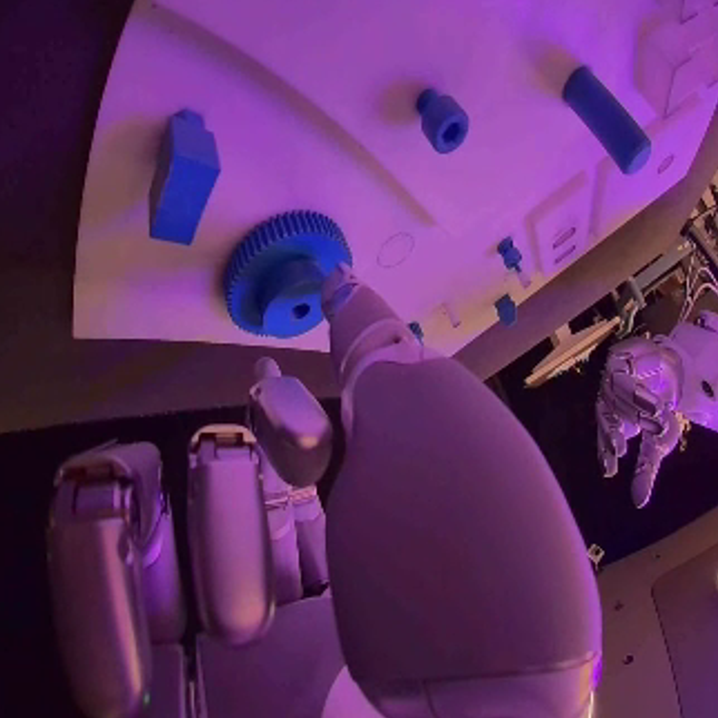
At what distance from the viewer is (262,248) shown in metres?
0.11

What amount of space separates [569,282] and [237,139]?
1.431 ft

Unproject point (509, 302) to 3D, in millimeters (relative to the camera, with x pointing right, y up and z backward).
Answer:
(155, 51, -291)

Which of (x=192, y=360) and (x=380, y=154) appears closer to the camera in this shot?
(x=380, y=154)

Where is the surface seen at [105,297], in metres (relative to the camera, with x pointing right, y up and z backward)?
(-0.101, 0.024, -0.096)

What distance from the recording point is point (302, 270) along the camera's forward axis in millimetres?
118

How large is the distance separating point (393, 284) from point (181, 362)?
13.7 centimetres

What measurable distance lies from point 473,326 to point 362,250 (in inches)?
8.96

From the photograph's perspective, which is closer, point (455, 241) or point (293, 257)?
point (293, 257)

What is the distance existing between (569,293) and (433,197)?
0.41m

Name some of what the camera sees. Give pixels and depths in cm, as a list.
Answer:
- blue gear (284,266): 11.6 cm
- short cylinder (440,119): 7.6 cm
- blue block (183,175): 5.9 cm

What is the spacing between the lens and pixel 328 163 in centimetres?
10.5

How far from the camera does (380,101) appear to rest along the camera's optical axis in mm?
80

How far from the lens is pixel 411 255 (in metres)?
0.17

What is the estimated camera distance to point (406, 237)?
0.16 metres

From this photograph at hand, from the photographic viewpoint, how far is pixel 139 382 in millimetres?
153

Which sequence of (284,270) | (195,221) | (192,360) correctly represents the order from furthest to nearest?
1. (192,360)
2. (284,270)
3. (195,221)

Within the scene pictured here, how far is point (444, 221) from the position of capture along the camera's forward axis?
14.2cm
